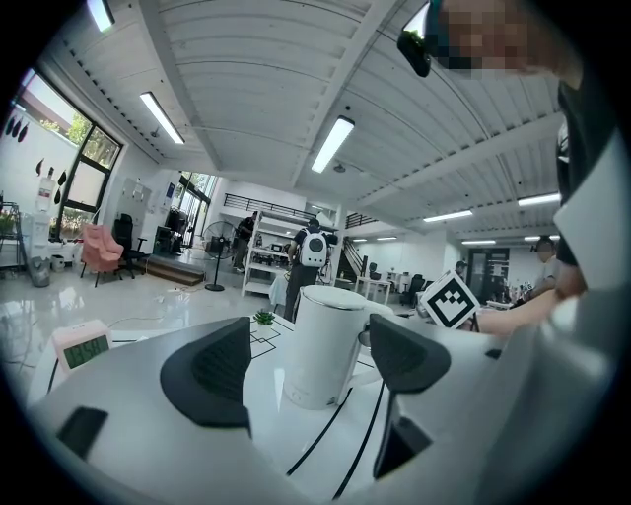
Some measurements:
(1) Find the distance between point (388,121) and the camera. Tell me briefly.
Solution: Maybe 1.40 metres.
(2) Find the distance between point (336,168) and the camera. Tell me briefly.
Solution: Maybe 2.16 metres.
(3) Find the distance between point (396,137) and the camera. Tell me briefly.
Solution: Maybe 1.62 metres.
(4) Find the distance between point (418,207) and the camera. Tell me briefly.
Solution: Maybe 3.44 metres.
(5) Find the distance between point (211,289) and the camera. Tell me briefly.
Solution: Maybe 2.57 metres.
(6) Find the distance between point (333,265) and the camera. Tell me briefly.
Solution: Maybe 3.81 metres.
